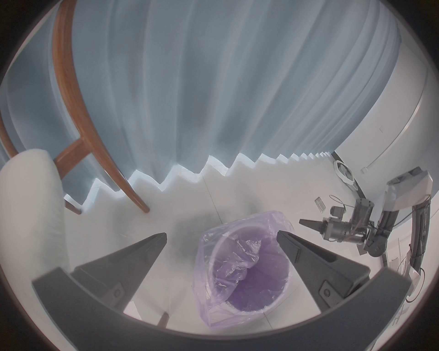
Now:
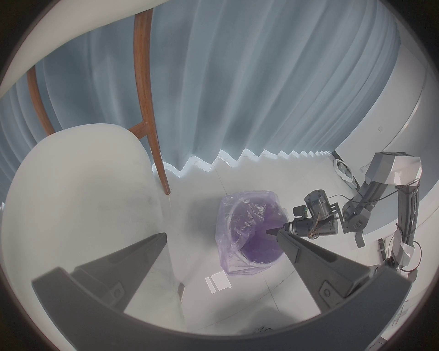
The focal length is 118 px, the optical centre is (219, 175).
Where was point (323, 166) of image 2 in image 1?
[323, 168]
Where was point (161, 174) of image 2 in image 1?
[130, 195]
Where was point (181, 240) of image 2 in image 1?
[163, 267]
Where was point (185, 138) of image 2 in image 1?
[161, 146]
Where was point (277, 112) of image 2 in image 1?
[277, 111]
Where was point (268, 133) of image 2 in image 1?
[266, 136]
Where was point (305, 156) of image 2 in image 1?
[305, 159]
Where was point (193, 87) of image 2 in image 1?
[164, 79]
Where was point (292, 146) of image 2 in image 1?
[292, 149]
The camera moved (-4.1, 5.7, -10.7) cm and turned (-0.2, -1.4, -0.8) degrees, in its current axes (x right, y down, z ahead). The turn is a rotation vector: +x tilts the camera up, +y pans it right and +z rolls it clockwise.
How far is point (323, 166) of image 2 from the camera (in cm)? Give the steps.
Match in image 1: (323, 168)
Lens distortion: too large to triangulate
Depth by eye ~ 122.5 cm
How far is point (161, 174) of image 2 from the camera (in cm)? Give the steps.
Match in image 1: (130, 195)
Lens distortion: too large to triangulate
Depth by eye ~ 40.4 cm
